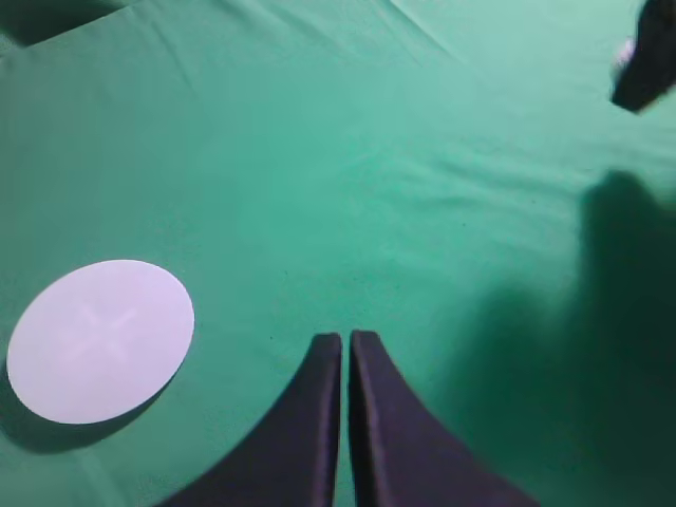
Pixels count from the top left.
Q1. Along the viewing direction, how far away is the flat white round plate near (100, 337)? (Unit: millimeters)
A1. about 349 millimeters

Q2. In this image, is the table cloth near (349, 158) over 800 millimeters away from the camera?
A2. nope

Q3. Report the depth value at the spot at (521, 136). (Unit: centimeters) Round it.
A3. about 41 centimeters

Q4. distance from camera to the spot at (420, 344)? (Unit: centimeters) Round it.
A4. about 33 centimeters

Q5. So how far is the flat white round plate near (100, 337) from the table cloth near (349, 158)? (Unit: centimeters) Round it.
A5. about 22 centimeters

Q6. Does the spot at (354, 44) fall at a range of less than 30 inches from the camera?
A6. yep

